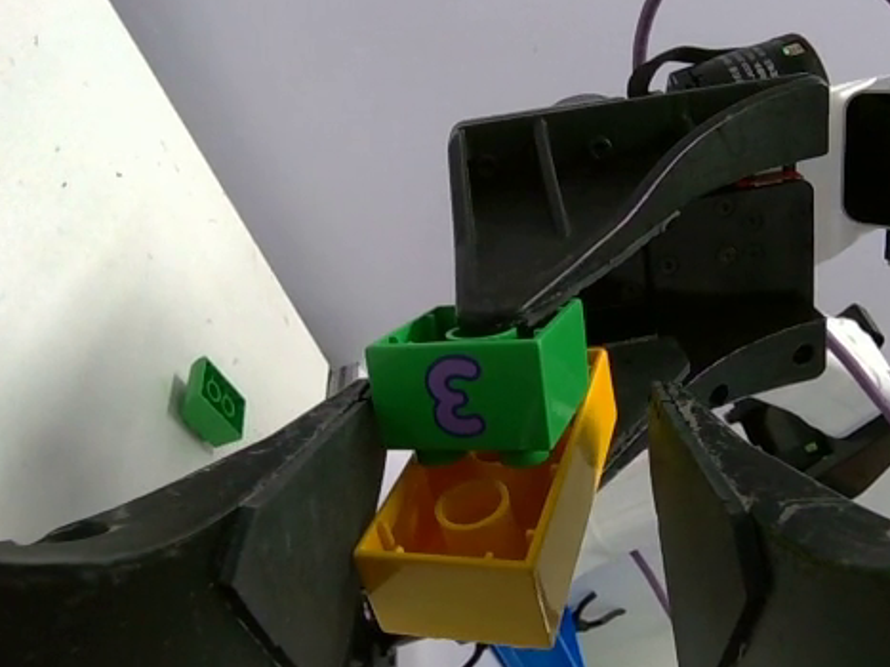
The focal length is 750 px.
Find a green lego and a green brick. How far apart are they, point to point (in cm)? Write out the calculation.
Green lego: at (504, 391), depth: about 12.4 cm
Green brick: at (210, 408), depth: about 44.0 cm
Offset in the image plane: about 19.5 cm
Depth offset = 44.0 - 12.4 = 31.6 cm
Distance = sqrt(offset in the image plane^2 + depth offset^2) = sqrt(19.5^2 + 31.6^2) = 37.1 cm
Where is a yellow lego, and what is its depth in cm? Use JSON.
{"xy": [465, 557], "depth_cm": 11.7}
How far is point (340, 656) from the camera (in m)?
0.12
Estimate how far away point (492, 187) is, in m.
0.20
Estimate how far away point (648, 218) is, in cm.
17.2
